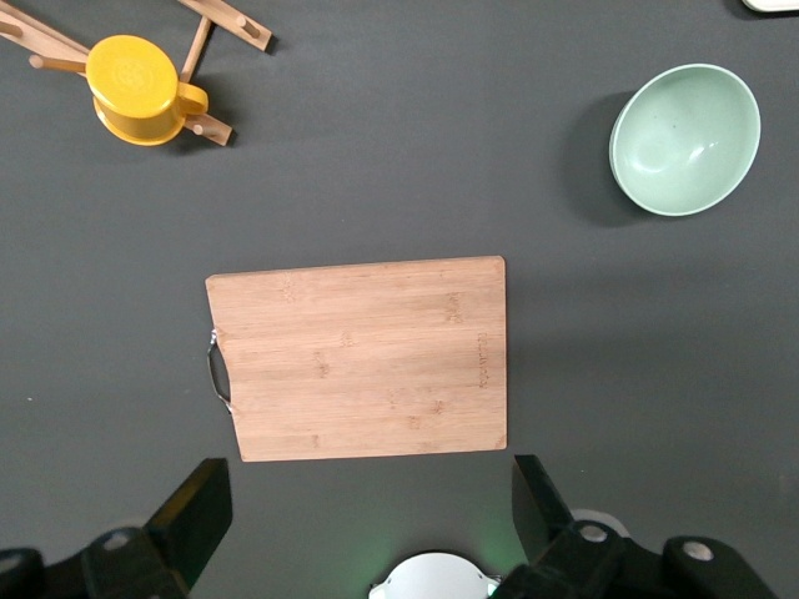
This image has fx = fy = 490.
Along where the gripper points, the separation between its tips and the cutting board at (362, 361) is 392 millimetres.
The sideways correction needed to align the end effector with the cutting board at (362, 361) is 37 millimetres to the left.
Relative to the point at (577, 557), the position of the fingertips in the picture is higher.
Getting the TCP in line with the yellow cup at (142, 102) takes 204 millimetres to the left and 207 millimetres up.
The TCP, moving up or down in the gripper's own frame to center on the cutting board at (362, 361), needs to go 37 millimetres down.
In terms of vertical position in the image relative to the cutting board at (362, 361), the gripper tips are further down.
